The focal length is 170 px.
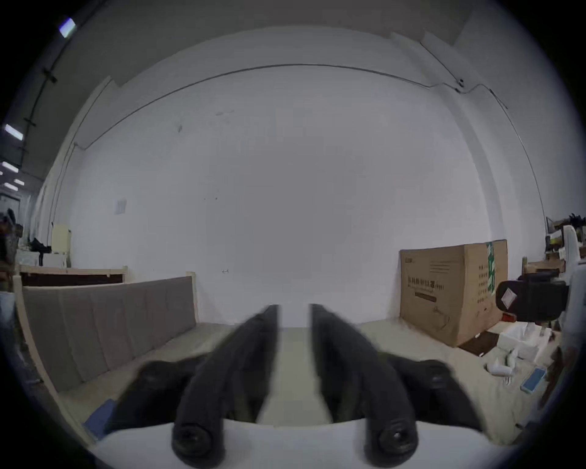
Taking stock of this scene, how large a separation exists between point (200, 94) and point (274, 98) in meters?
0.956

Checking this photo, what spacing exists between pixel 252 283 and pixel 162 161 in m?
1.439

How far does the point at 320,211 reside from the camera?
117.2 centimetres

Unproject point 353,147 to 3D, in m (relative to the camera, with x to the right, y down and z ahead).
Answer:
(0.484, -0.706, 1.227)

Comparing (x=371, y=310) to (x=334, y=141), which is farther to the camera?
(x=334, y=141)

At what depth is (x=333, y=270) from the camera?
44.17 inches

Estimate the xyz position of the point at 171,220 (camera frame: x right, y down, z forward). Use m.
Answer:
(-0.991, -0.122, 1.192)

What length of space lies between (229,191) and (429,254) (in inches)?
54.46

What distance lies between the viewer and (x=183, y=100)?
4.499 ft

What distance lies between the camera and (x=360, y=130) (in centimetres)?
124.3

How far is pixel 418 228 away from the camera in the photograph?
113.9cm

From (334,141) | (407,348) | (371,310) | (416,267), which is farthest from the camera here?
(334,141)

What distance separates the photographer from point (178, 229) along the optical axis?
1182 mm

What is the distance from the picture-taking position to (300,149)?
1.234m

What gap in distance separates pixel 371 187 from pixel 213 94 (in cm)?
189.5

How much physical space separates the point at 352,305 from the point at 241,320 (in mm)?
778

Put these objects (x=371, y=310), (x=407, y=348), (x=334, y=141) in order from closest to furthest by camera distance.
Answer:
(x=407, y=348) → (x=371, y=310) → (x=334, y=141)

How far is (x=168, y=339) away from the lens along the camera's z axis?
27.61 inches

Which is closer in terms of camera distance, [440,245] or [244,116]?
[440,245]

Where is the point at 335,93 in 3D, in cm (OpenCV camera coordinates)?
(41.7, -138.3, 129.8)

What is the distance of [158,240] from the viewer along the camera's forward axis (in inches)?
46.16

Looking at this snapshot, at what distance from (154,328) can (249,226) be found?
0.878 metres

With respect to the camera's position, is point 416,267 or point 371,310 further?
point 371,310
